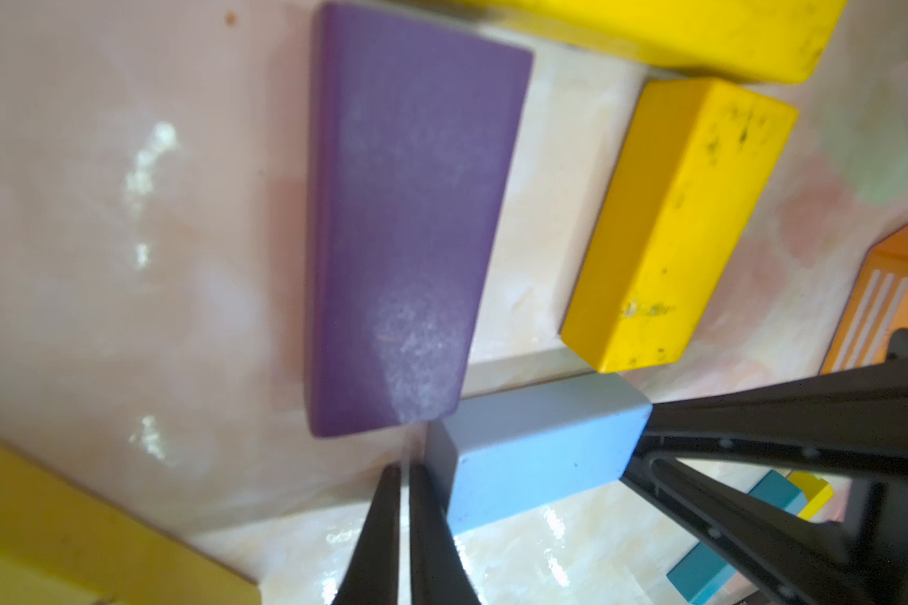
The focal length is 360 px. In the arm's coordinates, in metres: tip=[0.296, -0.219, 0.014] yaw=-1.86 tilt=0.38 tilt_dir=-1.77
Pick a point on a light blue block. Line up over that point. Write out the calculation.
Light blue block: at (543, 442)
Spot straight below the gripper: (407, 477)
Gap right in the picture ≈ 0.029 m
Gap up in the picture ≈ 0.018 m
Picture right, in the arm's axes = (cos(yaw), sin(yaw)) = (cos(-1.86), sin(-1.86)) = (-0.285, -0.958)
Picture up, in the arm's axes = (-sin(yaw), cos(yaw)) = (0.958, -0.285)
Move = gap right * picture right + gap up * picture up = 0.029 * (-0.285, -0.958) + 0.018 * (0.958, -0.285) = (0.009, -0.033) m
Goal = tip + move = (0.296, -0.219) + (0.009, -0.033) = (0.305, -0.252) m
Distance to move = sqrt(0.009^2 + (-0.033)^2) = 0.034 m
Lined up already (within 0.02 m)? 0.034 >= 0.02, so no
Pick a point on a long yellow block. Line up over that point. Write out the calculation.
Long yellow block: at (706, 136)
Spot straight below the gripper: (407, 477)
Gap right in the picture ≈ 0.054 m
Gap up in the picture ≈ 0.081 m
Picture right, in the arm's axes = (cos(yaw), sin(yaw)) = (cos(-1.86), sin(-1.86)) = (-0.285, -0.958)
Picture up, in the arm's axes = (-sin(yaw), cos(yaw)) = (0.958, -0.285)
Move = gap right * picture right + gap up * picture up = 0.054 * (-0.285, -0.958) + 0.081 * (0.958, -0.285) = (0.062, -0.075) m
Goal = tip + move = (0.296, -0.219) + (0.062, -0.075) = (0.358, -0.294) m
Distance to move = sqrt(0.062^2 + (-0.075)^2) = 0.097 m
Lined up already (within 0.02 m)? 0.097 >= 0.02, so no
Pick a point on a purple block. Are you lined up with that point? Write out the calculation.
Purple block: at (419, 90)
Spot straight below the gripper: (407, 477)
Gap right in the picture ≈ -0.004 m
Gap up in the picture ≈ 0.087 m
Picture right, in the arm's axes = (cos(yaw), sin(yaw)) = (cos(-1.86), sin(-1.86)) = (-0.285, -0.958)
Picture up, in the arm's axes = (-sin(yaw), cos(yaw)) = (0.958, -0.285)
Move = gap right * picture right + gap up * picture up = -0.004 * (-0.285, -0.958) + 0.087 * (0.958, -0.285) = (0.084, -0.021) m
Goal = tip + move = (0.296, -0.219) + (0.084, -0.021) = (0.380, -0.240) m
Distance to move = sqrt(0.084^2 + (-0.021)^2) = 0.087 m
Lined up (within 0.02 m)? 0.087 >= 0.02, so no
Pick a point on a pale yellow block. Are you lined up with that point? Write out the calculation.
Pale yellow block: at (8, 502)
Spot straight below the gripper: (407, 477)
Gap right in the picture ≈ -0.068 m
Gap up in the picture ≈ 0.035 m, after correcting for the viewing angle (in raw pixels, the point is below the landing spot)
Picture right, in the arm's axes = (cos(yaw), sin(yaw)) = (cos(-1.86), sin(-1.86)) = (-0.285, -0.958)
Picture up, in the arm's axes = (-sin(yaw), cos(yaw)) = (0.958, -0.285)
Move = gap right * picture right + gap up * picture up = -0.068 * (-0.285, -0.958) + 0.035 * (0.958, -0.285) = (0.053, 0.055) m
Goal = tip + move = (0.296, -0.219) + (0.053, 0.055) = (0.349, -0.164) m
Distance to move = sqrt(0.053^2 + 0.055^2) = 0.076 m
Lined up (within 0.02 m)? 0.076 >= 0.02, so no
